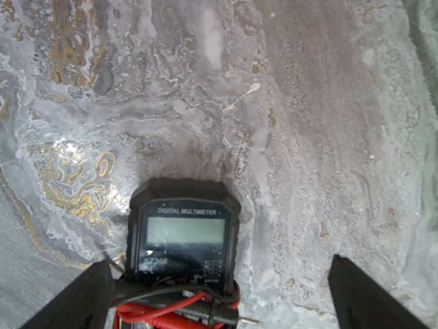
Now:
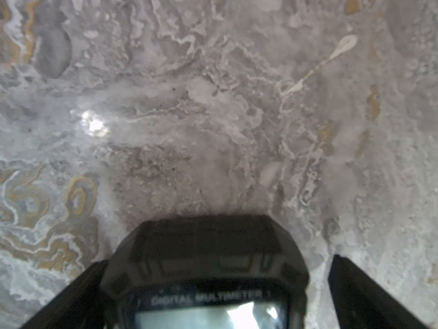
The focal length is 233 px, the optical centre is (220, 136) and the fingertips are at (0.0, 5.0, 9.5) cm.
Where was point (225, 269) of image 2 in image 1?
[198, 196]
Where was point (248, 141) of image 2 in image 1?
[204, 136]
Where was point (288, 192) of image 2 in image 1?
[228, 168]
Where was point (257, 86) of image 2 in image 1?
[209, 106]
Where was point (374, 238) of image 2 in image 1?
[282, 202]
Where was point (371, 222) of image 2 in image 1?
[279, 190]
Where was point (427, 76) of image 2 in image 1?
[298, 105]
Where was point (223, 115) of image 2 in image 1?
[191, 120]
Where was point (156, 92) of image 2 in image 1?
[155, 105]
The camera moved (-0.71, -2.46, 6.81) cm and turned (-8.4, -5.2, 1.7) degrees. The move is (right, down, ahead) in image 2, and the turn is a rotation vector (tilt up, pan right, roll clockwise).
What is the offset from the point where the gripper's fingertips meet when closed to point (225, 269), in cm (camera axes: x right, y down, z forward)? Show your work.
Same point in image 1: (198, 196)
Lens distortion: small
Without the rotation = (198, 196) rotated by (8.4, 5.2, -1.7) degrees = (221, 161)
Parallax in y = 161 - 269 = -108 px
Pixels from centre = 161 - 136 = 25 px
Depth = (focal length * move down - pixels from centre * move ahead) / parallax = (233 * (-2.46) - 25 * 6.81) / (-108) = (-573.18 - 170.25) / (-108) = -743.43 / (-108) = 6.9 cm
Right of the camera ≈ 0.2 cm
Down from the camera ≈ 3.7 cm
From the fingertips = (right, down, depth) - fingertips = (0.2, 3.7, 6.9) - (0.0, 5.0, 9.5) = (0.2, -1.3, -2.6) cm
Between the fingers? no
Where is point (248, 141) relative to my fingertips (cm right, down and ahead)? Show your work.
Same point in image 1: (204, 136)
Lens distortion: small
Without the rotation = (204, 136) rotated by (8.4, 5.2, -1.7) degrees = (225, 102)
Parallax in y = 102 - 141 = -39 px
Pixels from centre = 102 - 136 = -34 px
Depth = (focal length * move down - pixels from centre * move ahead) / parallax = (233 * (-2.46) - (-34) * 6.81) / (-39) = (-573.18 - (-231.54)) / (-39) = -341.64 / (-39) = 8.8 cm
Right of the camera = (x - centre x) * depth / focal length = (248 - 220) * 8.8 / 233 = 1.1 cm
Down from the camera = (y - centre y) * depth / focal length = (141 - 136) * 8.8 / 233 = 0.2 cm
From the fingertips = (right, down, depth) - fingertips = (1.1, 0.2, 8.8) - (0.0, 5.0, 9.5) = (1.1, -4.8, -0.7) cm
Between the fingers? no
